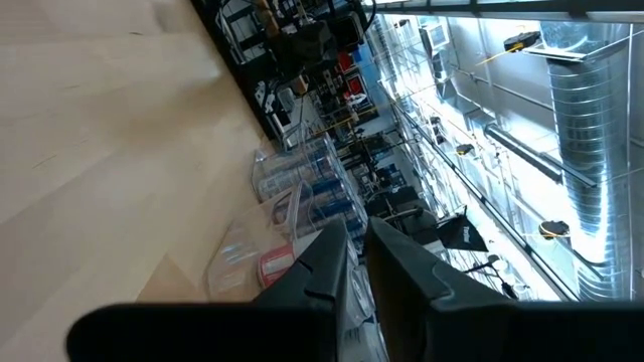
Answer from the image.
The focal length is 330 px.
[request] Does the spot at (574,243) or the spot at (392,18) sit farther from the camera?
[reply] My answer is the spot at (392,18).
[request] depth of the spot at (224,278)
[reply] The camera is 1.1 ft from the spot at (224,278).
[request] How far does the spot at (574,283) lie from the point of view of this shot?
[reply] About 10.9 ft.
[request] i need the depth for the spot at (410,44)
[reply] 13.9 ft, roughly.
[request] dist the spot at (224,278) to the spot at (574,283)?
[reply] 13.6 ft
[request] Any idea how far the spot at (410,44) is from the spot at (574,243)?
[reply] About 9.5 ft apart.
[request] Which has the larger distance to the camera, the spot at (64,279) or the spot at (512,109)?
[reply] The spot at (512,109) is the farther one.
